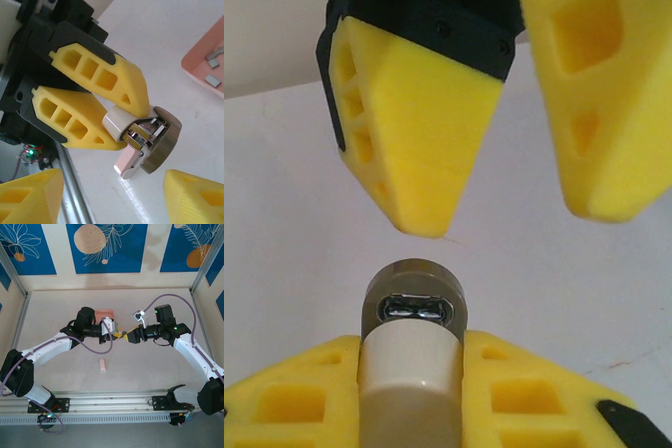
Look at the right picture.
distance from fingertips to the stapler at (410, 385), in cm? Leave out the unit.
2.1
